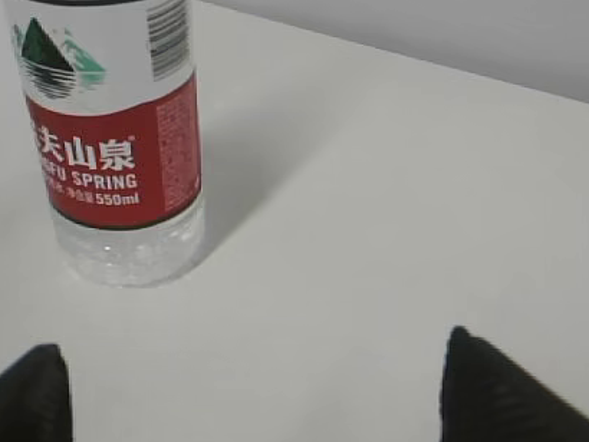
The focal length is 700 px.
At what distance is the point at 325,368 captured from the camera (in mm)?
263

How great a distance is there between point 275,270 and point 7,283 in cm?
11.3

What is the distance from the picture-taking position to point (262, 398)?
250mm

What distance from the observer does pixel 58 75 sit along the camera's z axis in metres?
0.235

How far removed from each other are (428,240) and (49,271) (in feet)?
0.555

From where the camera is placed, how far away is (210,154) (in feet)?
1.236

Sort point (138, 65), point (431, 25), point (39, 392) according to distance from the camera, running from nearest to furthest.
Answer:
1. point (39, 392)
2. point (138, 65)
3. point (431, 25)

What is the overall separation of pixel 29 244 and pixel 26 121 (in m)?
0.114

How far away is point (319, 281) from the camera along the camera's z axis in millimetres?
300

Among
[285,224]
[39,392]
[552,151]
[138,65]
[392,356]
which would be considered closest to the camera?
[39,392]

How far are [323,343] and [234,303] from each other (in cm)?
4.1

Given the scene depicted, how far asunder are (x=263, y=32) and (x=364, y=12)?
0.231 feet

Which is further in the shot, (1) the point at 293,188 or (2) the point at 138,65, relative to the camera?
(1) the point at 293,188

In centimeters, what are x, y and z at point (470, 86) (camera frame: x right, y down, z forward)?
(10.8, -8.3, 44.3)

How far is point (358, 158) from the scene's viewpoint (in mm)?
377

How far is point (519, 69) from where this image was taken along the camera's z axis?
1.494ft

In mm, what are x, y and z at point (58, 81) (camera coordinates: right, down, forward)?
(-80, -47, 237)

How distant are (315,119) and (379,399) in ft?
0.651

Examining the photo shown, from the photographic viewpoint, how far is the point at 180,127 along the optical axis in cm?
26.3

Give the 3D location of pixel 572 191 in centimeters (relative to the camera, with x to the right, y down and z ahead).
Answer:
(13.7, -1.4, 35.8)

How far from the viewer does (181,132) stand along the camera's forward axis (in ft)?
0.871

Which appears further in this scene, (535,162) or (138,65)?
(535,162)

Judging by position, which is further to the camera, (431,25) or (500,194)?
(431,25)
